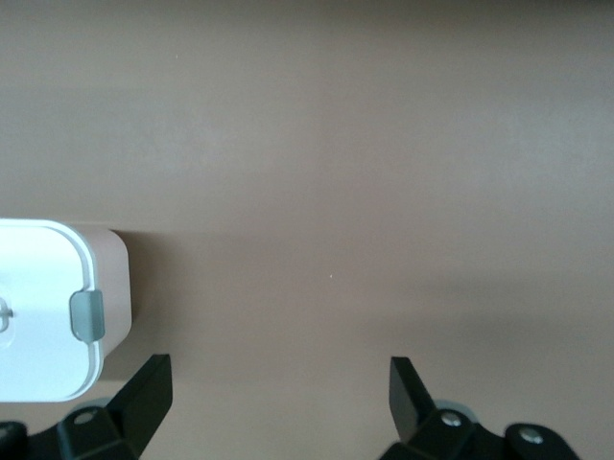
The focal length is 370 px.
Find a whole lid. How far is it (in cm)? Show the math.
Pixel: (52, 313)
Opposite edges: (52, 221), (52, 401)
Apparent span = 401 − 221 = 180 px
Actual span ≈ 23.1 cm
Distance = focal length × actual span ÷ apparent span = 370 × 23.1 ÷ 180 = 47.5 cm
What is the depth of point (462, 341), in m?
0.602
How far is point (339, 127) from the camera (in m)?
0.573
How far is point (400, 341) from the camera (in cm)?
60.5
